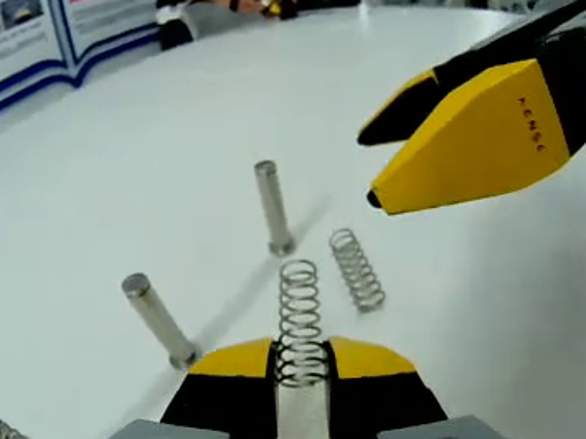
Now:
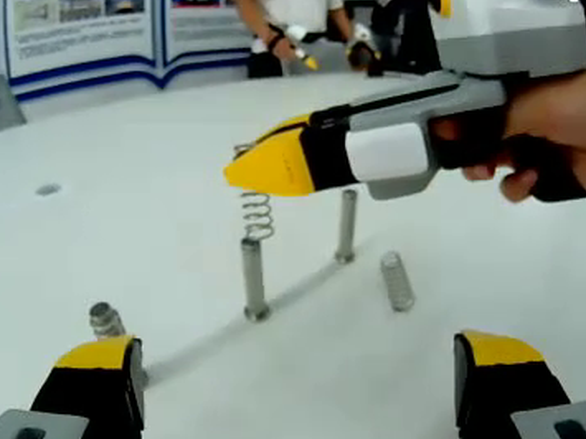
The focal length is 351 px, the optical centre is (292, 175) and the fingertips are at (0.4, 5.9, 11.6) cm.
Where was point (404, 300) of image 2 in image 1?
[370, 294]
